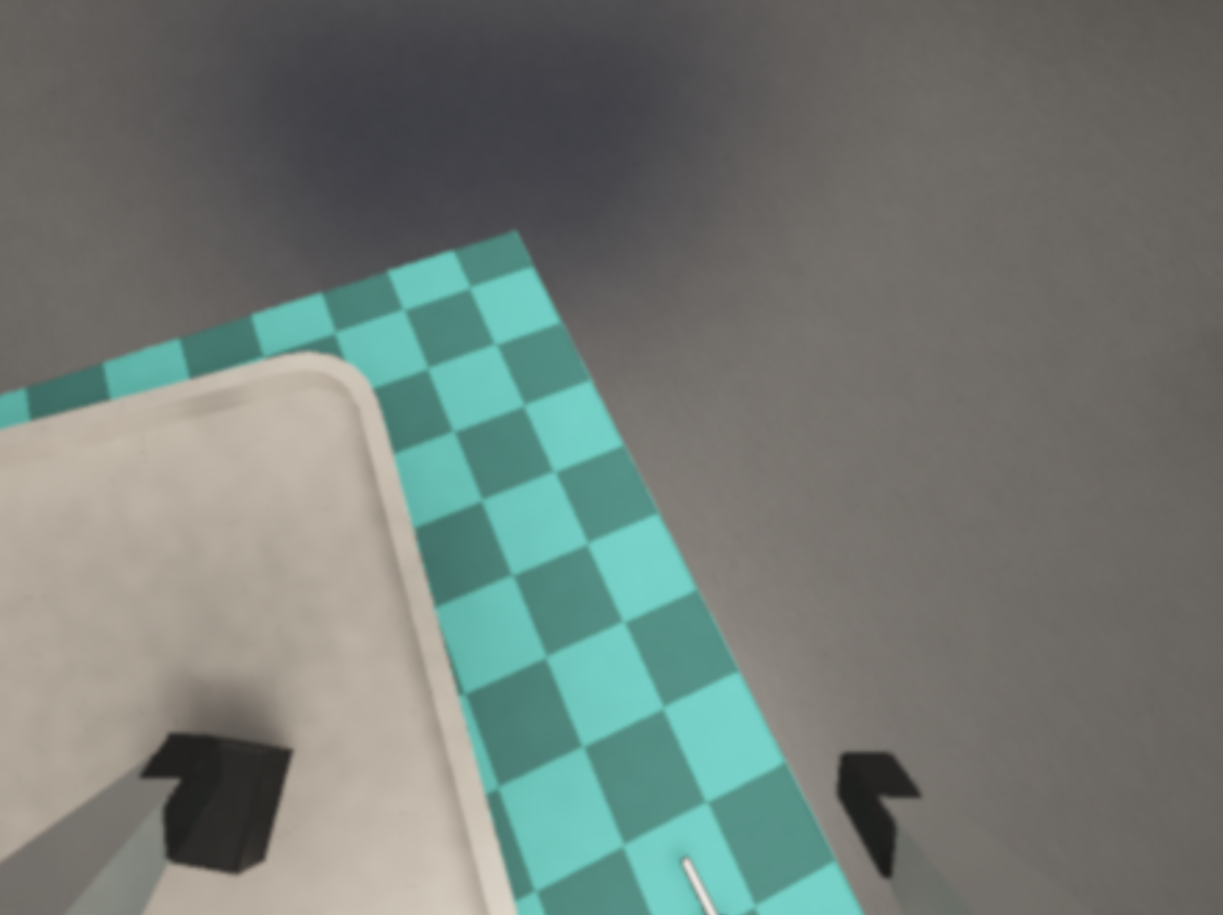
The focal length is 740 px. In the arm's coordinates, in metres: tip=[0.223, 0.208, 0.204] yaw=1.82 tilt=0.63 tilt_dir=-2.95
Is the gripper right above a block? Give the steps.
Block: pixel (239, 808)
Where the gripper would land, going straight down: (508, 753)
Error right in the picture ≈ -0.074 m
Error up in the picture ≈ -0.014 m
Picture right, in the arm's axes = (cos(yaw), sin(yaw)) = (cos(1.82), sin(1.82)) = (-0.247, 0.969)
Picture up, in the arm's axes = (-sin(yaw), cos(yaw)) = (-0.969, -0.247)
Move = error right × picture right + error up × picture up = -0.074 × (-0.247, 0.969) + (-0.014) × (-0.969, -0.247) = (0.032, -0.068) m
New position = tip + move = (0.223, 0.208) + (0.032, -0.068) = (0.255, 0.140) m
Length of the move = √(0.032² + (-0.068)²) = 0.075 m
Lined up (within 0.02 m)? 0.075 ≥ 0.02, so no
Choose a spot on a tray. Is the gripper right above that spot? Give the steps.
Tray: pixel (195, 622)
Where the gripper would land, going straight down: (508, 753)
Error right in the picture ≈ -0.107 m
Error up in the picture ≈ 0.038 m
Picture right, in the arm's axes = (cos(yaw), sin(yaw)) = (cos(1.82), sin(1.82)) = (-0.247, 0.969)
Picture up, in the arm's axes = (-sin(yaw), cos(yaw)) = (-0.969, -0.247)
Move = error right × picture right + error up × picture up = -0.107 × (-0.247, 0.969) + 0.038 × (-0.969, -0.247) = (-0.010, -0.113) m
New position = tip + move = (0.223, 0.208) + (-0.010, -0.113) = (0.213, 0.095) m
Length of the move = √((-0.010)² + (-0.113)²) = 0.113 m
Lined up (within 0.02 m)? 0.113 ≥ 0.02, so no
